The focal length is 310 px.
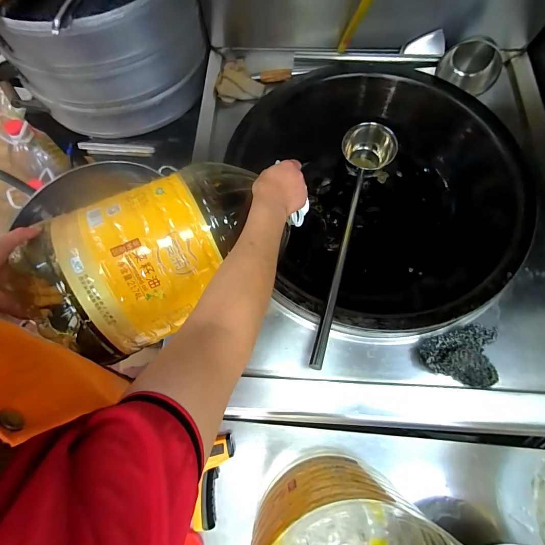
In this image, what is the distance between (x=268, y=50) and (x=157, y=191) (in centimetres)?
72.6

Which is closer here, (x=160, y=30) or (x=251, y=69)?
(x=160, y=30)

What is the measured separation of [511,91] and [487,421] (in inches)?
36.44

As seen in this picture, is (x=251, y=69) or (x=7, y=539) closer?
(x=7, y=539)

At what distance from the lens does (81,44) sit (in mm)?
659

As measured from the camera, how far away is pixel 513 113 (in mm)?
893

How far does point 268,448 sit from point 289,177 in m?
0.521

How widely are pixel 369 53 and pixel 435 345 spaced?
0.816m

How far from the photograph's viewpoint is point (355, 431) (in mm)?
615

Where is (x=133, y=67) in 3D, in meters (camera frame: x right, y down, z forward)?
(-0.338, -0.499, 0.748)

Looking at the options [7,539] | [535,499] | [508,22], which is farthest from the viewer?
[508,22]

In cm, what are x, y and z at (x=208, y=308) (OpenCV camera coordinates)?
(-6.7, 3.9, 32.6)

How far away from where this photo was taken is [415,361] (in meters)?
0.671

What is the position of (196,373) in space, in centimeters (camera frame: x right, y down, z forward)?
(-6.9, 9.2, 28.2)

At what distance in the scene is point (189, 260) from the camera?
46.5cm

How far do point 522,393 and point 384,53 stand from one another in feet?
3.008

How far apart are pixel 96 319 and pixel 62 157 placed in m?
1.430

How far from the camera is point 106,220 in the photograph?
45.9 centimetres

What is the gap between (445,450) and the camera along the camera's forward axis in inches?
23.68

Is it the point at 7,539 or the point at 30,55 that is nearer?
the point at 7,539

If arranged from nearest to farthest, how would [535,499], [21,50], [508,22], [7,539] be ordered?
[7,539]
[535,499]
[21,50]
[508,22]

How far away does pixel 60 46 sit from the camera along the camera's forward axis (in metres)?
0.653

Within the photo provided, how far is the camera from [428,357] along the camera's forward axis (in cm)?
64.3
